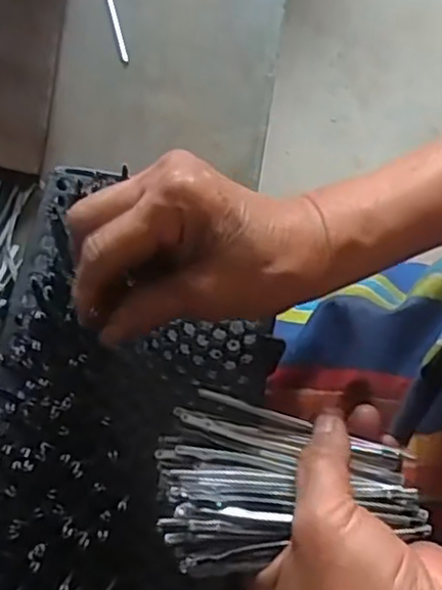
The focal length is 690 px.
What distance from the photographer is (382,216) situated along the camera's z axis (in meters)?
0.31

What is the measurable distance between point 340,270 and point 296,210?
0.04 meters

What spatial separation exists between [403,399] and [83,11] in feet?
1.25

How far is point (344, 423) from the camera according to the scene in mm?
321

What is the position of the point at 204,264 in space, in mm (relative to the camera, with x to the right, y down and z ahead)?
(-7, -13, 292)

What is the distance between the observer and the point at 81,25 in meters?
0.53

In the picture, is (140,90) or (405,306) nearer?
(405,306)

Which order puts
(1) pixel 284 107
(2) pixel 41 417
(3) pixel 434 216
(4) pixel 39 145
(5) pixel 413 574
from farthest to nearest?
1. (1) pixel 284 107
2. (4) pixel 39 145
3. (2) pixel 41 417
4. (3) pixel 434 216
5. (5) pixel 413 574

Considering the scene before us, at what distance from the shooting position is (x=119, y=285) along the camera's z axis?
1.026 feet

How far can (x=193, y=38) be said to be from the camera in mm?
539

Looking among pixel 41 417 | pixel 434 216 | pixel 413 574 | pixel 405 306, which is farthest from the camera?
pixel 405 306

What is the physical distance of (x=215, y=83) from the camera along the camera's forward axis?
0.52 m

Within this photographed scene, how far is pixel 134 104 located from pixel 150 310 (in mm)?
258

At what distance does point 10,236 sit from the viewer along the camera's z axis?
1.561 feet

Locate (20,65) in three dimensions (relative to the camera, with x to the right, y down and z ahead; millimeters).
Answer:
(-150, -172, 508)

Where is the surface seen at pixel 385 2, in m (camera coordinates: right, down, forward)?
(0.286, -0.510, 1.178)

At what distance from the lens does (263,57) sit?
0.53 m

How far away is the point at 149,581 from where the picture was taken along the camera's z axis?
0.34 meters

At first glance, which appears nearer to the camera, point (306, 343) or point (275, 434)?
point (275, 434)

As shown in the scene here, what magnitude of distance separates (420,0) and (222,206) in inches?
42.48

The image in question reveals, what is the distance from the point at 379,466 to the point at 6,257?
28.3cm

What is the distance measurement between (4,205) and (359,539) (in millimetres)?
340

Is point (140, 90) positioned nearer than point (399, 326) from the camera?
No
